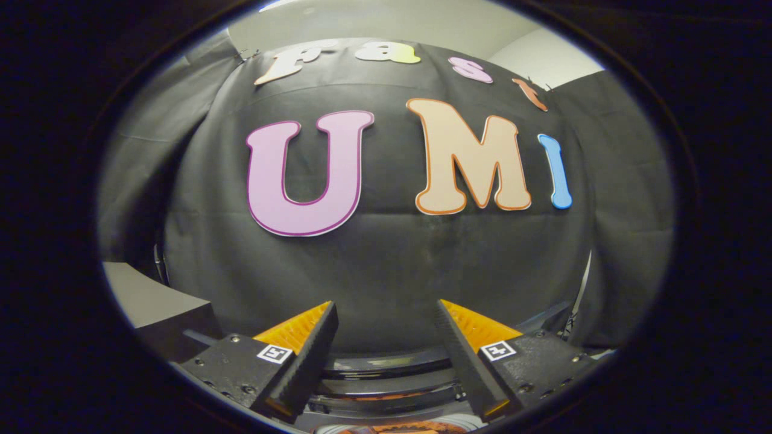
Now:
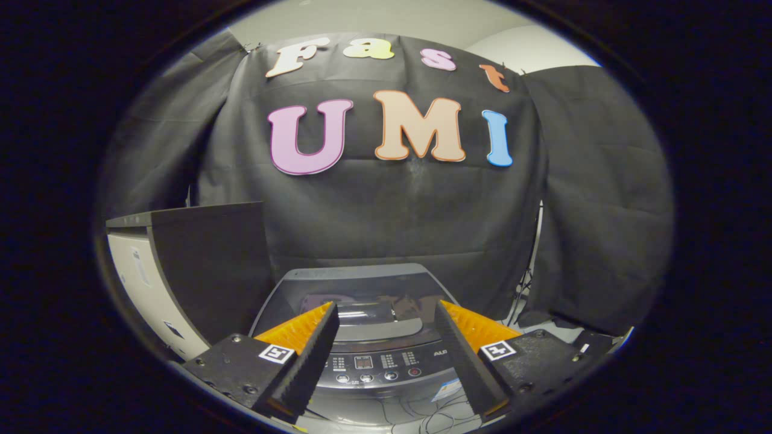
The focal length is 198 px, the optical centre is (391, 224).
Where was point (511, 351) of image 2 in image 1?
on the gripper
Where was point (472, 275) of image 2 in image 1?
hidden
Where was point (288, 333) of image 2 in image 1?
on the gripper
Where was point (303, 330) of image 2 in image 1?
on the gripper
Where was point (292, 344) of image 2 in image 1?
on the gripper
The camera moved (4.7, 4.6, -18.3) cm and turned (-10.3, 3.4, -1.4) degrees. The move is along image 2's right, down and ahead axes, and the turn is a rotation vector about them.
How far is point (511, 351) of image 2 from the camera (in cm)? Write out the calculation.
In image 1: it moves with the camera, so can't triangulate
Estimated depth ≈ 5.8 cm
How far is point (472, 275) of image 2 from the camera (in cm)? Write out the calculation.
In image 1: hidden, so can't triangulate
Estimated depth ≈ 72.8 cm
